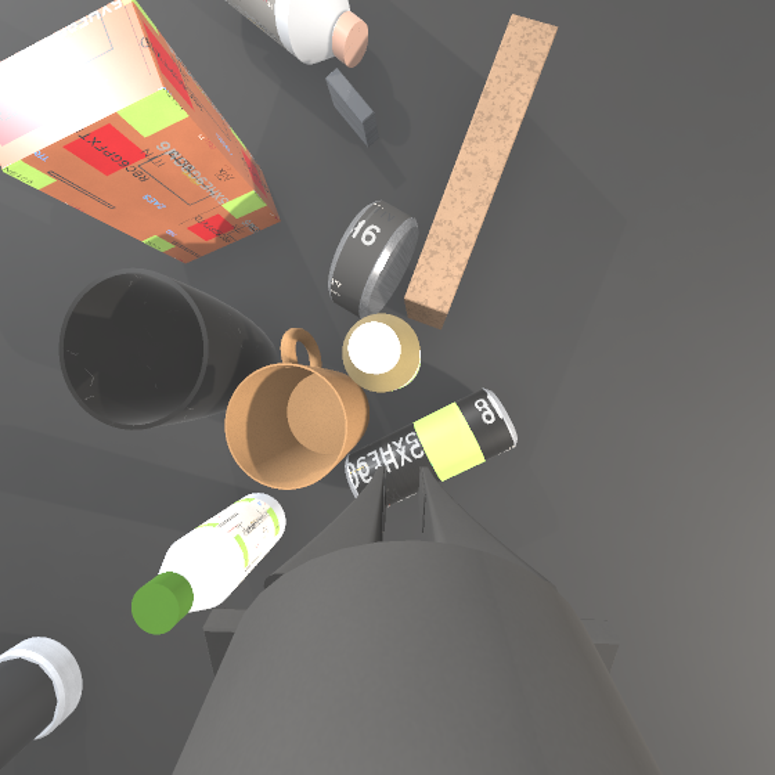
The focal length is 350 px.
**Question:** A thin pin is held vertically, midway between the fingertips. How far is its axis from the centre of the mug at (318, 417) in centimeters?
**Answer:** 8.0 cm

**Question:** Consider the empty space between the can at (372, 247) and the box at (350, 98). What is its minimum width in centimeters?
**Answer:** 8.0 cm

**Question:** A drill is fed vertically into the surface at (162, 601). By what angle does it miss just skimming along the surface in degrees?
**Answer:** 90°

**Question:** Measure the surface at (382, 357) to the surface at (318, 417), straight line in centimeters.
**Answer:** 14.2 cm

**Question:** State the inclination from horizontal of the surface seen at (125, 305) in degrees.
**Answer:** 89°

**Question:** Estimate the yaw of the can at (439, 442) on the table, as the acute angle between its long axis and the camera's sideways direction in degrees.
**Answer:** 27°

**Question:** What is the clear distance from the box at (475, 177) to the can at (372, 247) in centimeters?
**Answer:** 1.2 cm

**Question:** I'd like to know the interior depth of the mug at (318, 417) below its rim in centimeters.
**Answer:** 10.0 cm

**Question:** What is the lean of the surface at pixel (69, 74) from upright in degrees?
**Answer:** 90°

